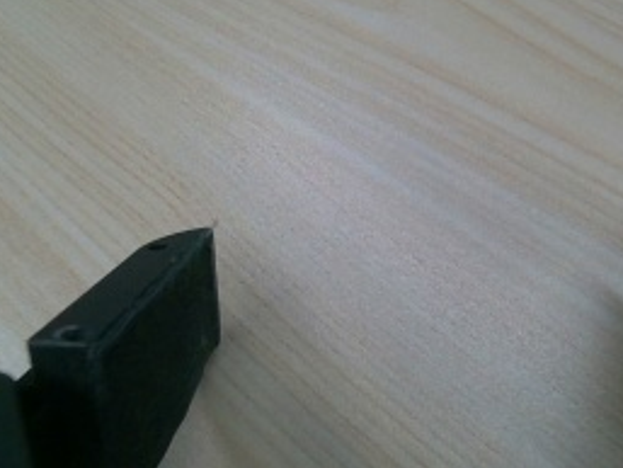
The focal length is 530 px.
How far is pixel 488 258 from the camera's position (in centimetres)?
10.7

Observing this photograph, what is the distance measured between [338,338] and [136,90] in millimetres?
83

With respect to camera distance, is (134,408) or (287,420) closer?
(134,408)

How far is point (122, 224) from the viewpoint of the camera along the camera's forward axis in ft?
0.40

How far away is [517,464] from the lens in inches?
3.50

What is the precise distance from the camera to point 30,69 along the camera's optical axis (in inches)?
5.77

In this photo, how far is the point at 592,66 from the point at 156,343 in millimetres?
123

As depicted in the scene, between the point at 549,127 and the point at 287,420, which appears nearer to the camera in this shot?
the point at 287,420

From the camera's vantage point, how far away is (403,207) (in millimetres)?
115

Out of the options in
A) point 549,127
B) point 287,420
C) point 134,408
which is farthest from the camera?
point 549,127

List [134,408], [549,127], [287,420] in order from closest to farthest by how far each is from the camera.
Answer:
[134,408] → [287,420] → [549,127]

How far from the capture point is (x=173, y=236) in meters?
0.09

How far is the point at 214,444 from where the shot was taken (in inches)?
3.85

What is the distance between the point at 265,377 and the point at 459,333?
0.04m

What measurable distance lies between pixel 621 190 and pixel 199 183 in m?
0.10

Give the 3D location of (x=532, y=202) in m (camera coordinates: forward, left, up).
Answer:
(0.112, -0.049, 0.007)

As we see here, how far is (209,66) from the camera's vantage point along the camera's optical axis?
0.461ft

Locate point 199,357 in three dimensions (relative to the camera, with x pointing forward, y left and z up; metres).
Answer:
(0.086, 0.017, -0.019)

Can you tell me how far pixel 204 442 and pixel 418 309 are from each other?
0.152 ft

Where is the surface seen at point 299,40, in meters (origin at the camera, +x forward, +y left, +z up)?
(0.142, 0.003, 0.052)

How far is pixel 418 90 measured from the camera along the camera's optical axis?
0.425ft

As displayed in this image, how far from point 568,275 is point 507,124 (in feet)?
0.13

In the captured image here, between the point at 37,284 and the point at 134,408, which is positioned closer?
the point at 134,408
